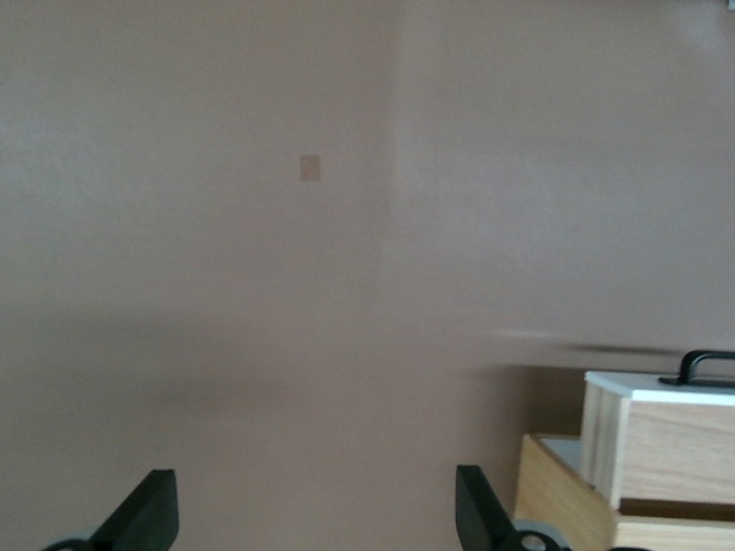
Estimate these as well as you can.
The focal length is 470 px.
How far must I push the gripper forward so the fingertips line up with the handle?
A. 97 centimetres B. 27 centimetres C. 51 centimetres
B. 27 centimetres
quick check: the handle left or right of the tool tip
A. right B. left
A. right
